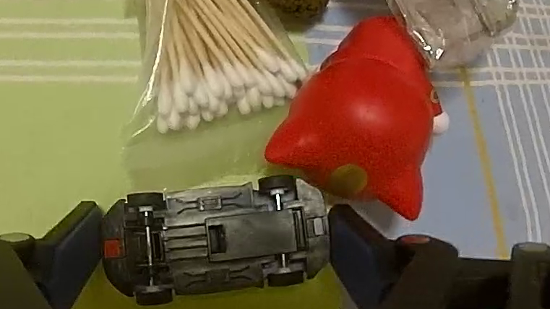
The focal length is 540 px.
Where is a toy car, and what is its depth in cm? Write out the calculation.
Position in the image: (221, 238)
Edge pixels: (102, 254), (327, 225)
Span in pixels = √((327 − 102)² + (254 − 225)²) = 227 px
Physical span ≈ 5.9 cm
Depth = focal length × physical span / span in pixels = 540 × 5.9 / 227 = 14.0 cm
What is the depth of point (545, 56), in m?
0.222
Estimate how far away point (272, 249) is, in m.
0.133
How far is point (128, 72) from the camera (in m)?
0.188
